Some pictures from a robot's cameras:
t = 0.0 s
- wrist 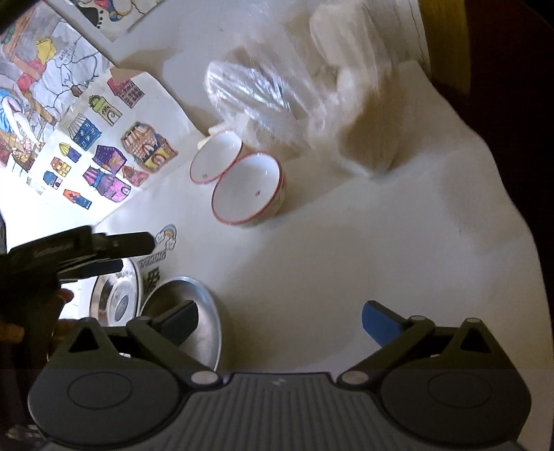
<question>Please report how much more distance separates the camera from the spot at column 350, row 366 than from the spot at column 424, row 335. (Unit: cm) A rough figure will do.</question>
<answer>Depth-wise, the spot at column 350, row 366 exceeds the spot at column 424, row 335 by 11 cm.</answer>
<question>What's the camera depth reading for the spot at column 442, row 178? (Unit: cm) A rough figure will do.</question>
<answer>From the viewpoint of this photo, the spot at column 442, row 178 is 21 cm away.</answer>
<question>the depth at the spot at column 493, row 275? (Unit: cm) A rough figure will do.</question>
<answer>From where the picture was taken, the spot at column 493, row 275 is about 16 cm away.</answer>
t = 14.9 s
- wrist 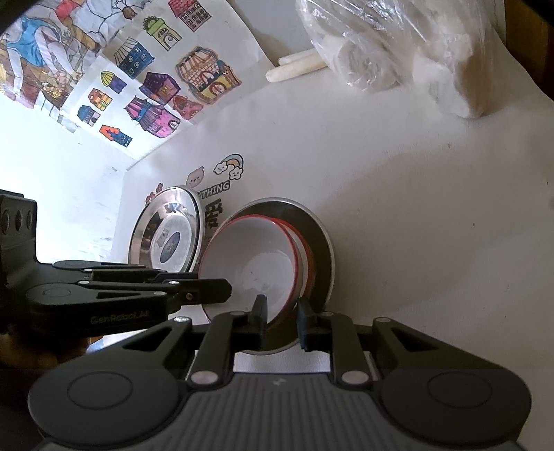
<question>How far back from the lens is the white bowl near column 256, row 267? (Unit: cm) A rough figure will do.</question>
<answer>The white bowl near column 256, row 267 lies at roughly 19 cm from the camera.</answer>
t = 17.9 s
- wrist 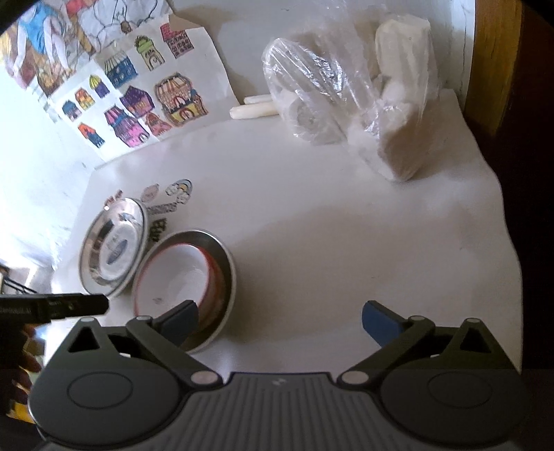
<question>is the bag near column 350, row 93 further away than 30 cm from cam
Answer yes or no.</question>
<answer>No.</answer>
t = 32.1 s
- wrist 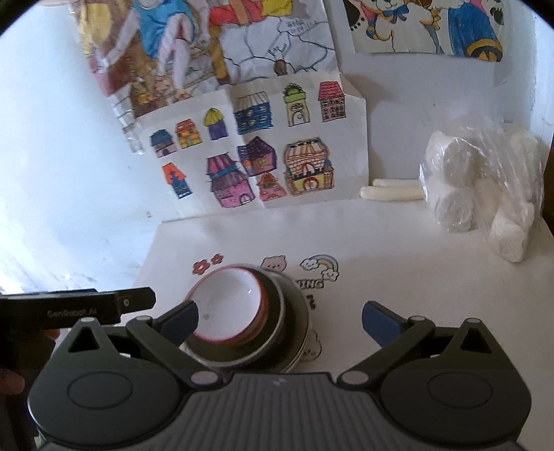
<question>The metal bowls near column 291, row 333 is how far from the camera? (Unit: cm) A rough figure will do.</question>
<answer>The range from the camera to the metal bowls near column 291, row 333 is 26 cm.</answer>
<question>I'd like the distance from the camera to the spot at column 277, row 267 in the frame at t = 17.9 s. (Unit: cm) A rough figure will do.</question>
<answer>Seen from the camera, the spot at column 277, row 267 in the frame at t = 17.9 s lies at a depth of 27 cm.</answer>
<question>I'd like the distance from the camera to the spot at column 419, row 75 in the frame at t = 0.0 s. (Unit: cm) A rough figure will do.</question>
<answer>From where the picture was taken, the spot at column 419, row 75 in the frame at t = 0.0 s is about 26 cm away.</answer>
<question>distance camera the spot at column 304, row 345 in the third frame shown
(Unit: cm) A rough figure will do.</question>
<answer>The distance from the camera to the spot at column 304, row 345 in the third frame shown is 22 cm.</answer>
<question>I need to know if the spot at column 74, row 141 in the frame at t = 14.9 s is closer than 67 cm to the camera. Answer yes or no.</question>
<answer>Yes.</answer>
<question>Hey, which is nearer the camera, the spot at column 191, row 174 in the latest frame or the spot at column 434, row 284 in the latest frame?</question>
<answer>Of the spot at column 434, row 284 in the latest frame and the spot at column 191, row 174 in the latest frame, the one nearer the lens is the spot at column 434, row 284 in the latest frame.</answer>
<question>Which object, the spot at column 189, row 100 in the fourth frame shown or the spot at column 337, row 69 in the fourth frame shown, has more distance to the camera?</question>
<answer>Of the spot at column 189, row 100 in the fourth frame shown and the spot at column 337, row 69 in the fourth frame shown, the one sitting further away is the spot at column 189, row 100 in the fourth frame shown.</answer>
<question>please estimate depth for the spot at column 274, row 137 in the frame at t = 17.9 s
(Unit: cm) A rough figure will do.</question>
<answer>Looking through the camera, the spot at column 274, row 137 in the frame at t = 17.9 s is about 35 cm away.</answer>
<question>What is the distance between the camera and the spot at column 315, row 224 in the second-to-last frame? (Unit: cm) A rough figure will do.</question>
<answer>The camera is separated from the spot at column 315, row 224 in the second-to-last frame by 27 cm.</answer>
